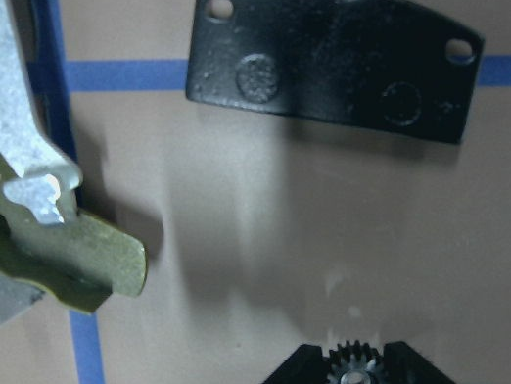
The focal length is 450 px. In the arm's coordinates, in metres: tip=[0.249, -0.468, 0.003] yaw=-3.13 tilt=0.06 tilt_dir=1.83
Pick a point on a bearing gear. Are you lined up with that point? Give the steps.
Bearing gear: at (355, 378)
Where the gripper would land: (348, 346)
Error right in the image ≈ 0.000 m
Error up in the image ≈ 0.010 m (measured in the arm's xy plane; from this camera angle, the point appears below the landing spot)
Image right, in the arm's axes = (cos(yaw), sin(yaw)) = (cos(-3.13), sin(-3.13)) = (-1.000, -0.012)
Image up, in the arm's axes = (-sin(yaw), cos(yaw)) = (0.012, -1.000)
Move = error right · image right + error up · image up = 0.000 · (-1.000, -0.012) + 0.010 · (0.012, -1.000) = (0.000, -0.010) m
New position = tip + move = (0.249, -0.468) + (0.000, -0.010) = (0.249, -0.478) m
Distance to move = √(0.000² + (-0.010)²) = 0.010 m
Lined up (within 0.02 m)? 0.010 < 0.02, so yes
